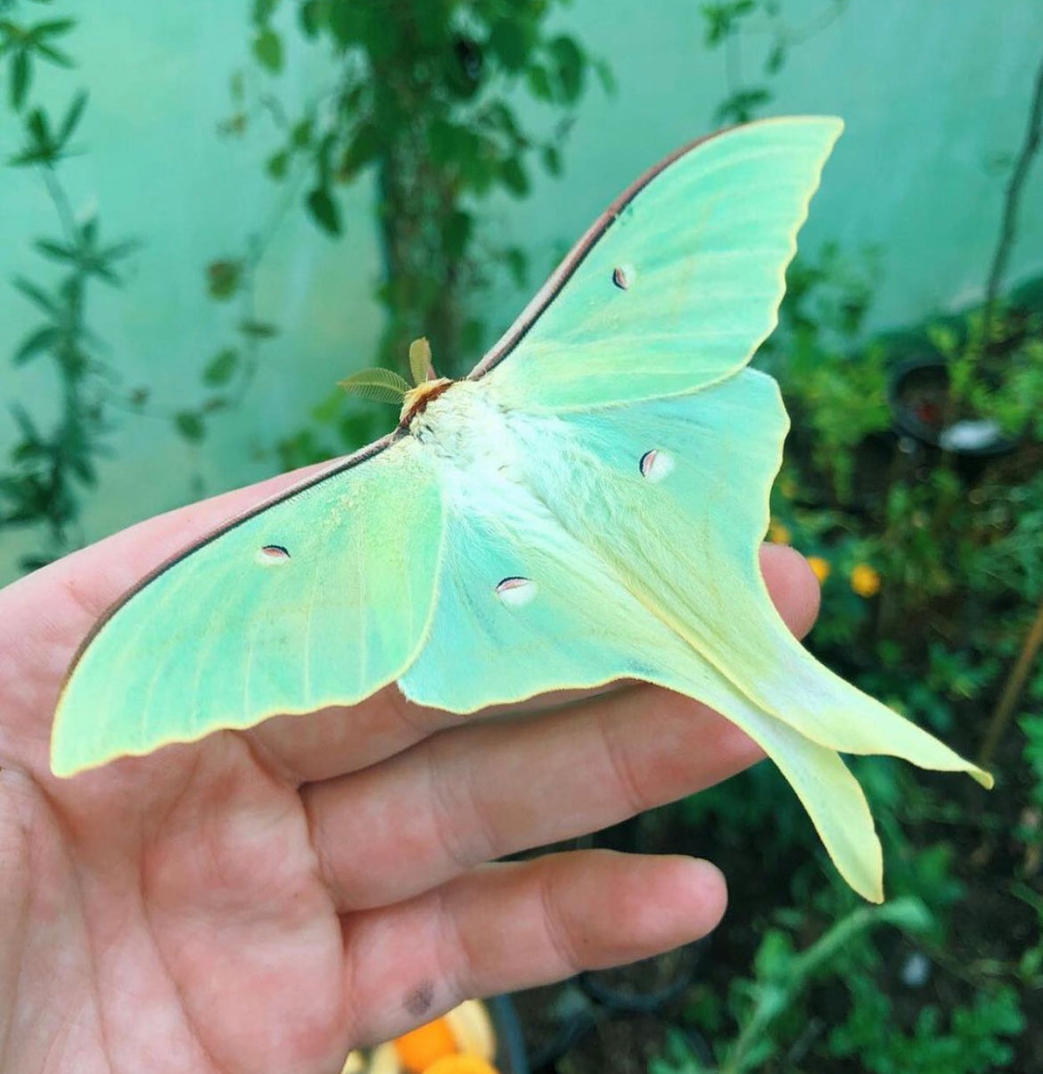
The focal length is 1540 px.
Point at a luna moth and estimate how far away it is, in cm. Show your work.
Pixel: (535, 517)
Opposite edges: (52, 761), (780, 401)
Span in pixels = √((780 - 52)² + (761 - 401)²) = 812 px
True span ≈ 9.5 cm
Depth = focal length · true span / span in pixels = 1540 · 9.5 / 812 = 18.0 cm
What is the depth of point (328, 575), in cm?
17.6
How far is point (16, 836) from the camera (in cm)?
19.1
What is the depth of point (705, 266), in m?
0.188
